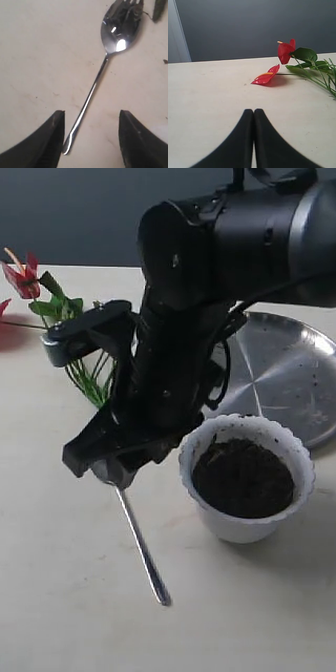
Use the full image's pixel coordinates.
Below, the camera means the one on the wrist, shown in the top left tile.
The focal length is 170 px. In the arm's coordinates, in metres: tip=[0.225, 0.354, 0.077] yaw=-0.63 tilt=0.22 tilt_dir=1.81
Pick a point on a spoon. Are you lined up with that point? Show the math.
Spoon: pixel (97, 77)
Going straight down, the gripper lands at: (103, 88)
Offset right in the image ≈ -0.008 m
Offset up in the image ≈ 0.013 m
Image right, in the arm's axes = (cos(yaw), sin(yaw)) = (cos(-0.63), sin(-0.63)) = (0.808, -0.589)
Image up, in the arm's axes = (-sin(yaw), cos(yaw)) = (0.589, 0.808)
Move = offset right × image right + offset up × image up = -0.008 × (0.808, -0.589) + 0.013 × (0.589, 0.808) = (0.001, 0.015) m
Goal = tip + move = (0.225, 0.354) + (0.001, 0.015) = (0.226, 0.369) m
Length of the move = √(0.001² + 0.015²) = 0.015 m
Lined up (within 0.02 m)? 0.015 < 0.02, so yes
